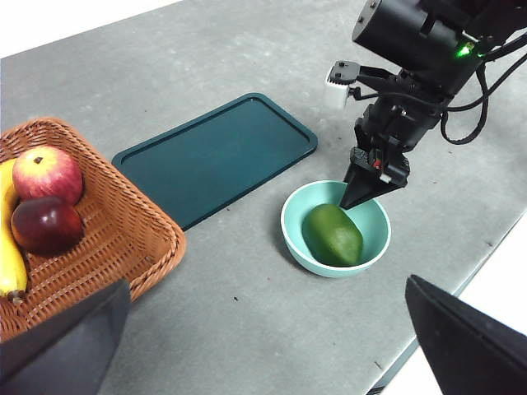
Q1. Facing the lens head-on, would the banana be off to your right or left?
A1. right

Q2. With the origin at the avocado and x increasing to the left in the image, is the peach-like fruit at (48, 174)'s x coordinate negative or positive?
A2. positive

Q3. Reading the image from its right edge, does the maroon fruit at (46, 226) come later than the avocado?
A3. yes

Q4. Which way should the gripper drift, left or right, to bump into the peach-like fruit at (48, 174)?
A4. left

